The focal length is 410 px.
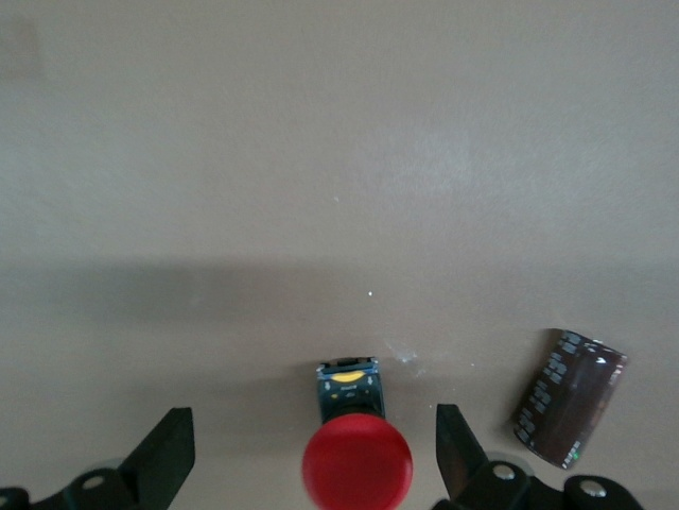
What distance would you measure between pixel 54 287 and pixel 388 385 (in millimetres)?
177

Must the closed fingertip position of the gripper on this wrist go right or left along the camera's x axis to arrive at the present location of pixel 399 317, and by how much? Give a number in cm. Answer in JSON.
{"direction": "right", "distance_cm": 3.9}

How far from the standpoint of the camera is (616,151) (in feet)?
0.683

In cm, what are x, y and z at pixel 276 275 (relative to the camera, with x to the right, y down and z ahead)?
(-3.3, 0.8, 20.8)

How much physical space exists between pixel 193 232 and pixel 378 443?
0.435 feet

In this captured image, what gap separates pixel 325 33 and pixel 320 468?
0.191 m

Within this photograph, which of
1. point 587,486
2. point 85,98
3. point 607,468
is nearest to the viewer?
point 587,486

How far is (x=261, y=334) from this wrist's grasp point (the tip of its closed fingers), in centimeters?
6.0

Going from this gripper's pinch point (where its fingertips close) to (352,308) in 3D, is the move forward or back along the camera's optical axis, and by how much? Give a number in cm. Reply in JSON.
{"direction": "forward", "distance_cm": 4.6}

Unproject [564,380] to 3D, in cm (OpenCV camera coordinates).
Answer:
(10.7, 5.9, 19.7)

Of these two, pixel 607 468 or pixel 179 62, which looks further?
pixel 607 468

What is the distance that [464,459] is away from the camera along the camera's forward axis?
4.51 inches

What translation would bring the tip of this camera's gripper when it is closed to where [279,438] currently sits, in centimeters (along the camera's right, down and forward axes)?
(-2.3, 3.1, 5.0)

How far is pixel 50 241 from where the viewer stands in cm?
20.3

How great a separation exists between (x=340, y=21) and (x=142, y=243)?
146 mm

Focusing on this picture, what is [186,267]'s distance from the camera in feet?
0.676

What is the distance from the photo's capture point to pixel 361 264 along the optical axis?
20.8 centimetres

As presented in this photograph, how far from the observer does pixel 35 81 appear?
7.77 inches

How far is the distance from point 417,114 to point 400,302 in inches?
3.72

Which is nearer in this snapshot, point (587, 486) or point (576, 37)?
point (587, 486)

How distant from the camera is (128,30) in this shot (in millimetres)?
197

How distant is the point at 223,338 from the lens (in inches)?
8.23

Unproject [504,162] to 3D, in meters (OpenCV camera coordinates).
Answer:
(0.082, -0.049, 0.207)

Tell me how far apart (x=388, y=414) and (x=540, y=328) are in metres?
0.091

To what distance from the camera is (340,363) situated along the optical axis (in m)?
0.209

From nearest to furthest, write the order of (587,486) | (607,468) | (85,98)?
(587,486) → (85,98) → (607,468)
